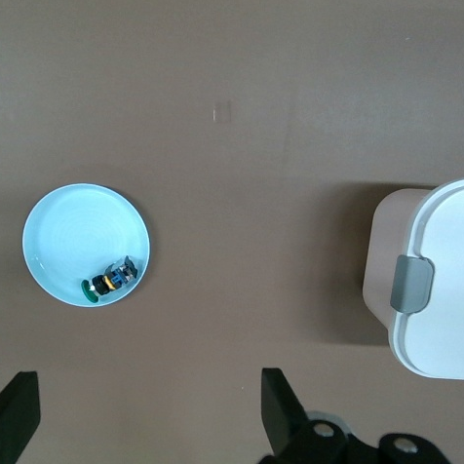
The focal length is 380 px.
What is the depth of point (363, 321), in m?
0.585
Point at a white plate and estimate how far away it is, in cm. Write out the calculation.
Pixel: (83, 227)
Edges: (22, 245), (149, 245)
Apparent span = 149 - 22 = 127 px
True span ≈ 18.5 cm
Depth = focal length * true span / apparent span = 380 * 18.5 / 127 = 55.4 cm
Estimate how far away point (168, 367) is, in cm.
60.5
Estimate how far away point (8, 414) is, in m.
0.123
